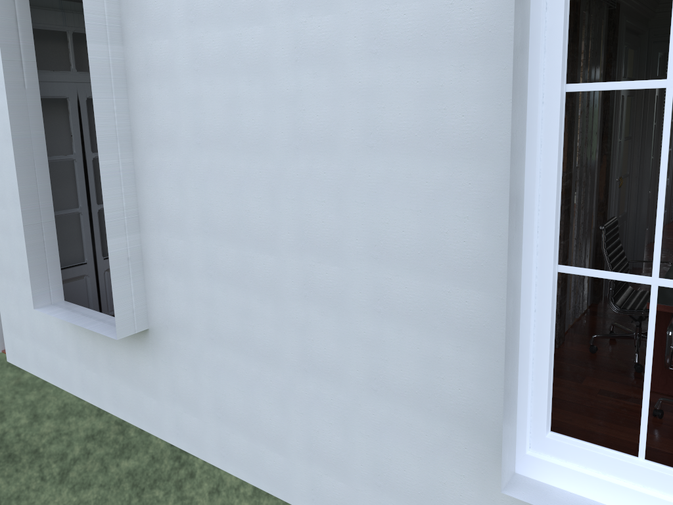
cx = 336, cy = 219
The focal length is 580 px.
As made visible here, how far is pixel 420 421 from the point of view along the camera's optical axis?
234 cm

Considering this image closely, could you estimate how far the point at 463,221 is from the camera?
2.08m

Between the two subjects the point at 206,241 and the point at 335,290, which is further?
the point at 206,241

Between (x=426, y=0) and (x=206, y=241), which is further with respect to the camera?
(x=206, y=241)

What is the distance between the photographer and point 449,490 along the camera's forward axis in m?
2.31

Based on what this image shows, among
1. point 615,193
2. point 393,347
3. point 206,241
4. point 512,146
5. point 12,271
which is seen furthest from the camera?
point 615,193

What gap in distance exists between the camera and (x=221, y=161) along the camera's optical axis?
2795 millimetres

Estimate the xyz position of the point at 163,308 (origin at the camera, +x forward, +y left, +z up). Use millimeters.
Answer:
(3280, 976, -500)

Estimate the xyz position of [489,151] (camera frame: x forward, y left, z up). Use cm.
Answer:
(198, -52, 23)

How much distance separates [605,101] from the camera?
529cm

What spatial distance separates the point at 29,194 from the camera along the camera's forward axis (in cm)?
371

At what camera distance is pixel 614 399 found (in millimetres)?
3806

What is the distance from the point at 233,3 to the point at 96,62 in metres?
0.90

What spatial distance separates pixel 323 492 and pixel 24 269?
283 cm

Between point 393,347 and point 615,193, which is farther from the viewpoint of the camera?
point 615,193

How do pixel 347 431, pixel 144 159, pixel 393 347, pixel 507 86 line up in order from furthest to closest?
pixel 144 159 > pixel 347 431 > pixel 393 347 > pixel 507 86

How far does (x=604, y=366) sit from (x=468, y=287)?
2765mm

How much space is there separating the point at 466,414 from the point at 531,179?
0.97m

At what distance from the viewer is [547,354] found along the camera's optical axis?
185 centimetres

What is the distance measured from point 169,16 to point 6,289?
9.32 ft

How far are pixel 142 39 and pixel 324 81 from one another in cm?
121

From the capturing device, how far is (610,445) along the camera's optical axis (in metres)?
3.30

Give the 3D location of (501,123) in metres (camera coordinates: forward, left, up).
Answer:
(1.94, -0.55, 0.32)
